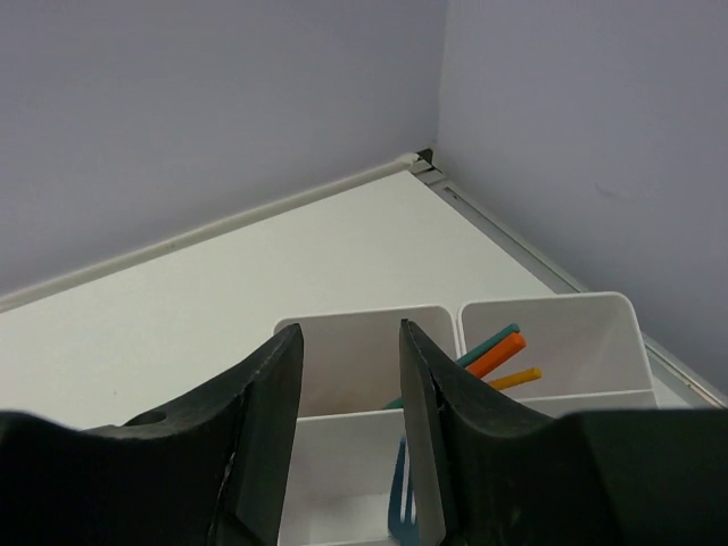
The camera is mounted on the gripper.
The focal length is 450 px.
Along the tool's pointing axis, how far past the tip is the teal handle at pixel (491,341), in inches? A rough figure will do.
1
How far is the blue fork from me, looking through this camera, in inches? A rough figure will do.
9
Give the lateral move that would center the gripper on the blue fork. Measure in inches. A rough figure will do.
right 1
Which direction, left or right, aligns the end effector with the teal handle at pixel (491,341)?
right
